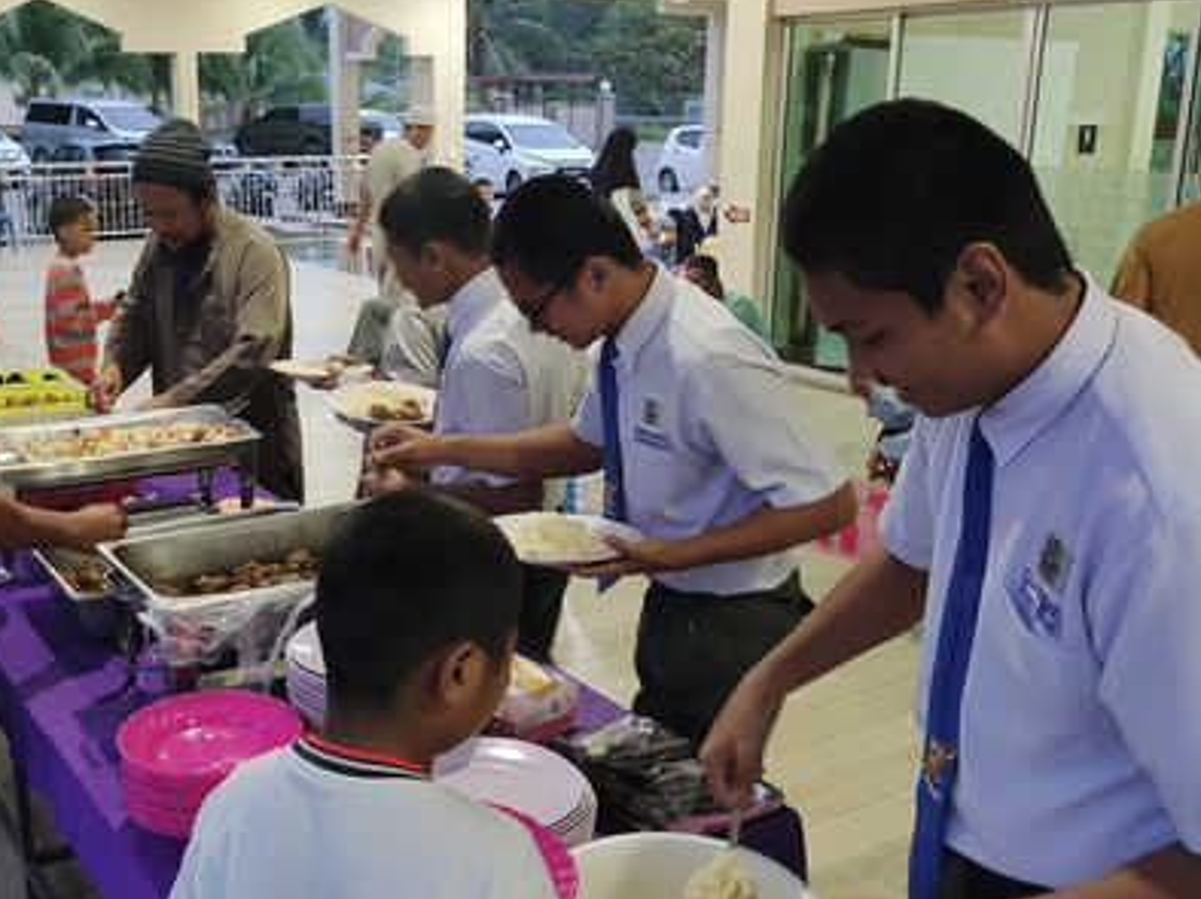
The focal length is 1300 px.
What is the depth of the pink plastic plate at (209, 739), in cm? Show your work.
Edge pixels: (116, 733), (301, 733)
True size ≈ 23.5 cm
Apparent size = 301 − 116 = 185 px
Depth = focal length × true size ÷ apparent size = 1300 × 23.5 ÷ 185 = 165.1 cm
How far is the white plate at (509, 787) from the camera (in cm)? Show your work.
Edge pixels: (438, 760), (591, 827)
True size ≈ 18.9 cm
Apparent size = √((591 − 438)² + (827 − 760)²) = 167 px
Depth = focal length × true size ÷ apparent size = 1300 × 18.9 ÷ 167 = 147.1 cm
